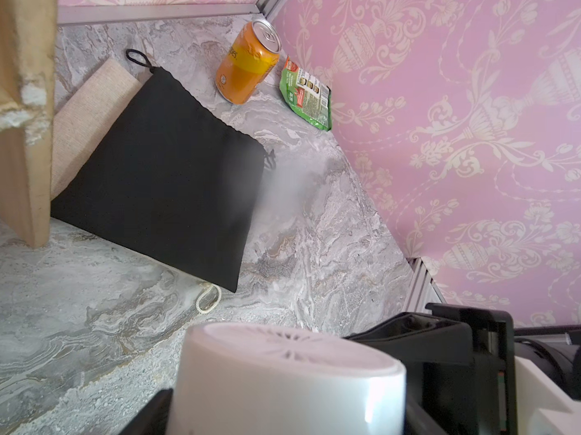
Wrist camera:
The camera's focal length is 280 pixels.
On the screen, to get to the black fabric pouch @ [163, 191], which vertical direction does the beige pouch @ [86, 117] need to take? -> Down.
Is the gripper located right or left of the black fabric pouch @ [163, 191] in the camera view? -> Right.
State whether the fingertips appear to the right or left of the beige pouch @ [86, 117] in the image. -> Right.
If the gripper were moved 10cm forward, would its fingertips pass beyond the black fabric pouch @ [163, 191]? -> No.
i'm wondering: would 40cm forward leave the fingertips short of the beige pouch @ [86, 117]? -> No.
